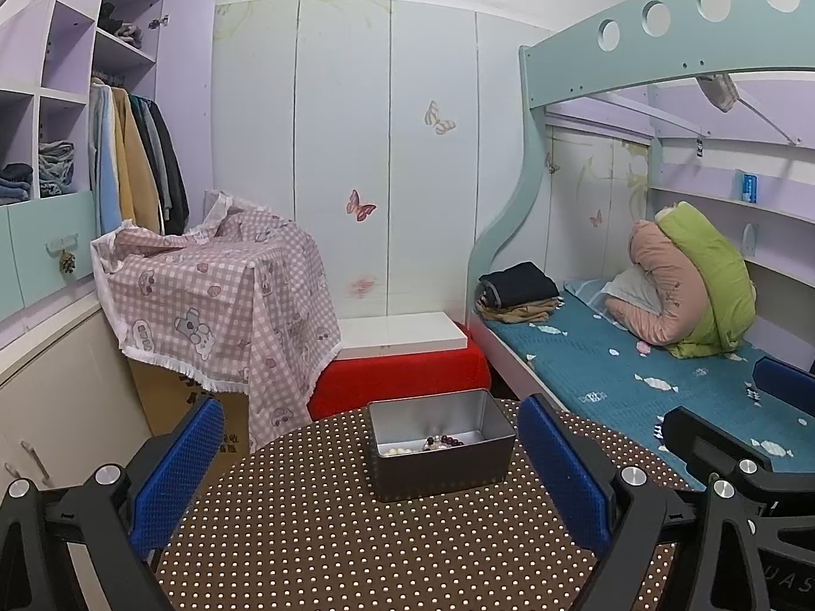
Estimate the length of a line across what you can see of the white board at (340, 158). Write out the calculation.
True span ≈ 39.4 cm
Edges: (294, 158), (388, 158)
Span in the image = 388 - 294 = 94 px
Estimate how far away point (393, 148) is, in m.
1.493
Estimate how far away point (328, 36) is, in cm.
129.9
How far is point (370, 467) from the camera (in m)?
0.393
